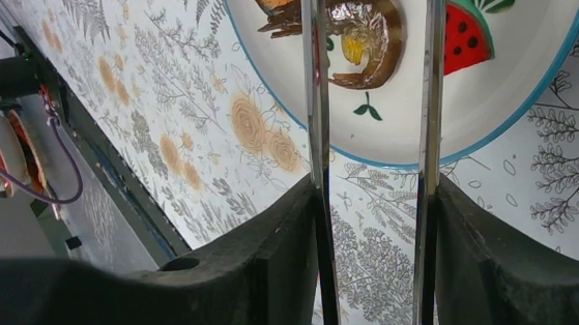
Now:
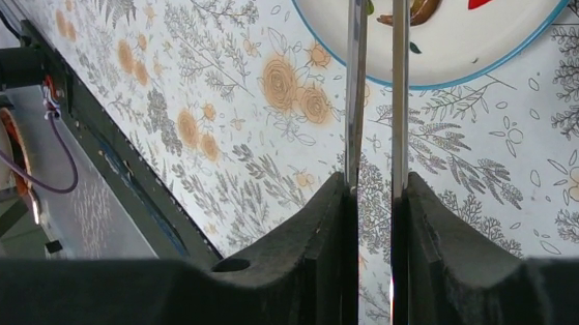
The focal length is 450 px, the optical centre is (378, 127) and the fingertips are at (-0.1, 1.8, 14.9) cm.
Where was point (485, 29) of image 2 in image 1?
[449, 103]
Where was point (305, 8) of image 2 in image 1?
[256, 58]
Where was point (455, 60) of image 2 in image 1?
[420, 134]
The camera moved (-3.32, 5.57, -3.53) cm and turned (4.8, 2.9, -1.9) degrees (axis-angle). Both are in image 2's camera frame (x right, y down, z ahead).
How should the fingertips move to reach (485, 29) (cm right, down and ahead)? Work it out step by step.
Same point in image 1: (449, 103)
Lens distortion: small
With the camera's turn undone = (449, 103) rotated by (-4.8, -2.9, 1.9) degrees = (426, 143)
Shift in y = 143 - 29 = 114 px
Pixels from centre = 143 - 127 = 16 px
Depth = (focal length * move down - pixels from centre * move ahead) / shift = (450 * 5.57 - 16 * (-3.53)) / 114 = (2506.5 - (-56.48)) / 114 = 2562.98 / 114 = 22.5 cm
Right of the camera = (x - centre x) * depth / focal length = (485 - 378) * 22.5 / 450 = 5.3 cm
Down from the camera = (y - centre y) * depth / focal length = (29 - 127) * 22.5 / 450 = -4.9 cm
From the fingertips = (right, down, depth) - fingertips = (5.3, -4.9, 22.5) - (-0.1, 1.8, 14.9) = (5.4, -6.7, 7.6) cm
Would the fingertips close on that exact spot? no
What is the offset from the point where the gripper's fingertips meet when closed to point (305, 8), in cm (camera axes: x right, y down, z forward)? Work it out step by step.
Same point in image 1: (256, 58)
Lens distortion: small
With the camera's turn undone = (256, 58) rotated by (-4.8, -2.9, 1.9) degrees = (234, 91)
Shift in y = 91 - 8 = 83 px
Pixels from centre = 91 - 127 = -36 px
Depth = (focal length * move down - pixels from centre * move ahead) / shift = (450 * 5.57 - (-36) * (-3.53)) / 83 = (2506.5 - 127.08) / 83 = 2379.42 / 83 = 28.7 cm
Right of the camera = (x - centre x) * depth / focal length = (305 - 378) * 28.7 / 450 = -4.7 cm
Down from the camera = (y - centre y) * depth / focal length = (8 - 127) * 28.7 / 450 = -7.6 cm
From the fingertips = (right, down, depth) - fingertips = (-4.7, -7.6, 28.7) - (-0.1, 1.8, 14.9) = (-4.6, -9.4, 13.8) cm
Would the fingertips close on that exact spot? no
